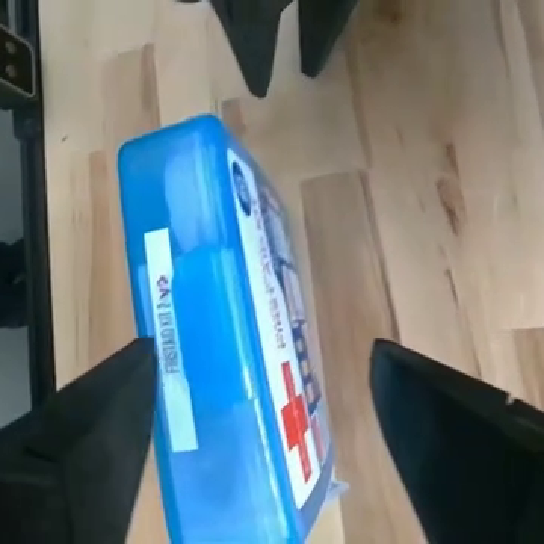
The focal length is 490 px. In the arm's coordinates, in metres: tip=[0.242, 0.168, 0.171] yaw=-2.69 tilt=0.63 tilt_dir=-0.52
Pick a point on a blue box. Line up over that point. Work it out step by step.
Blue box: pixel (230, 348)
Going straight down, the gripper lands at: (364, 350)
Offset right in the picture ≈ -0.027 m
Offset up in the picture ≈ 0.002 m
Picture right, in the arm's axes = (cos(yaw), sin(yaw)) = (cos(-2.69), sin(-2.69)) = (-0.900, -0.436)
Picture up, in the arm's axes = (-sin(yaw), cos(yaw)) = (0.436, -0.900)
Move = offset right × picture right + offset up × picture up = -0.027 × (-0.900, -0.436) + 0.002 × (0.436, -0.900) = (0.025, 0.010) m
Goal = tip + move = (0.242, 0.168) + (0.025, 0.010) = (0.267, 0.178) m
Length of the move = √(0.025² + 0.010²) = 0.027 m
Lined up already (within 0.02 m)? 0.027 ≥ 0.02, so no
